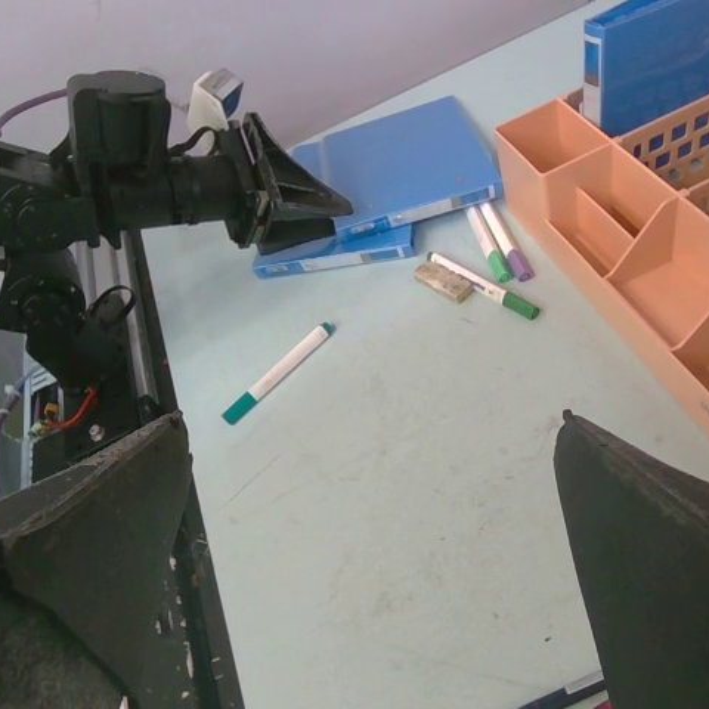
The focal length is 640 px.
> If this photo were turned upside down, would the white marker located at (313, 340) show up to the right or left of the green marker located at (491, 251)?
right
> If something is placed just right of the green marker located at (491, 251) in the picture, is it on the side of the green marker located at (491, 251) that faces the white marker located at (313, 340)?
no
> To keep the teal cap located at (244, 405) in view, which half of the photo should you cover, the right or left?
right
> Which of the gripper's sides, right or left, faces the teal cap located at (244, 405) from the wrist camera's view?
left
